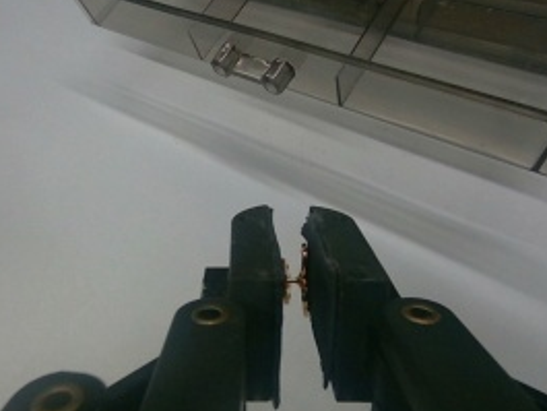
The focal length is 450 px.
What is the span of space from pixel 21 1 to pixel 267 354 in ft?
1.169

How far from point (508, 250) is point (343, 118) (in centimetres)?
9.2

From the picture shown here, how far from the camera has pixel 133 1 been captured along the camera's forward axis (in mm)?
199

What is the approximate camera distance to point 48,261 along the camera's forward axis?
0.204m

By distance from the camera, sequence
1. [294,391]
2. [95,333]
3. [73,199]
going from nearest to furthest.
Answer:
[294,391] → [95,333] → [73,199]

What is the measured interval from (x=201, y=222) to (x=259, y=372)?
0.445ft

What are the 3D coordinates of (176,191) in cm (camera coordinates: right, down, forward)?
(-4.7, -0.7, 21.2)

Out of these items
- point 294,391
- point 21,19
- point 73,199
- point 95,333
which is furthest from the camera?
point 21,19

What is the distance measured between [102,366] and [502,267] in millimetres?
159

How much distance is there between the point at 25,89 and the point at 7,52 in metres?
0.047

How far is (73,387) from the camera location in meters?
0.052

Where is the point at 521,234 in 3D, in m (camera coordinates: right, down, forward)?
(0.094, 0.011, 0.175)

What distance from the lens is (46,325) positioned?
0.188 m

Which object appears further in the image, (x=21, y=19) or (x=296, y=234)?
(x=21, y=19)

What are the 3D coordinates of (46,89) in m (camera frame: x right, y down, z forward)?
(-0.138, -0.070, 0.267)

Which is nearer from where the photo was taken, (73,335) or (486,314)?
(486,314)

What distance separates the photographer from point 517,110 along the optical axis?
13.4 cm

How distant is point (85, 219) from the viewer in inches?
8.36

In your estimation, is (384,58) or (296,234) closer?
(296,234)

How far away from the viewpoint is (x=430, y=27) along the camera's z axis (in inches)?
8.47

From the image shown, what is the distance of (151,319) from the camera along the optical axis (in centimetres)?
18.1

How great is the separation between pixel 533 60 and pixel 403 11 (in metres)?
0.061

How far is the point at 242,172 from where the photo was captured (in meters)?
0.211
